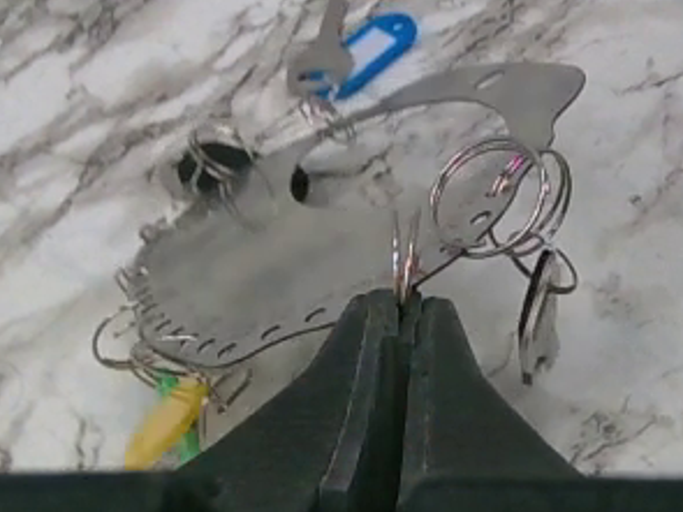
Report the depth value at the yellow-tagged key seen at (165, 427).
Close to 10.7 inches.
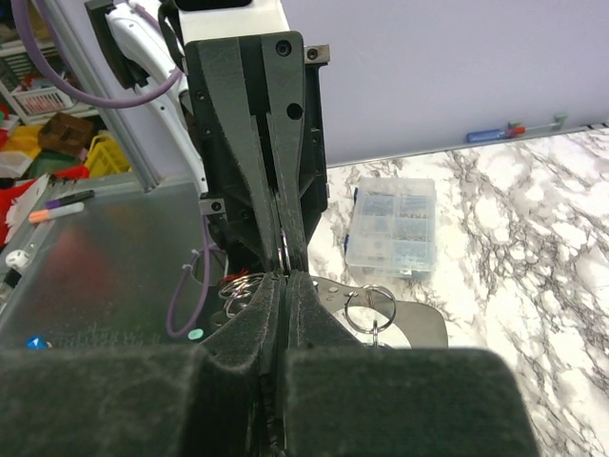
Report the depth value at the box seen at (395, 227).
Close to 24.4 inches.
